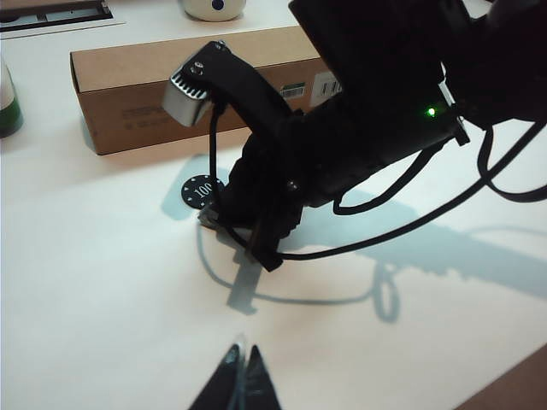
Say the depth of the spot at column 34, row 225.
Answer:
~0.305 meters
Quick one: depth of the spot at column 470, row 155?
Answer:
~0.418 meters
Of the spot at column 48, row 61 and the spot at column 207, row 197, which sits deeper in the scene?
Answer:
The spot at column 48, row 61
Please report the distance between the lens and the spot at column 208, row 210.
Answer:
~0.306 meters
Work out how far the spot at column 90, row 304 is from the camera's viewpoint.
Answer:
~0.271 meters
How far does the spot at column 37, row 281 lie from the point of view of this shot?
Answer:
~0.277 meters
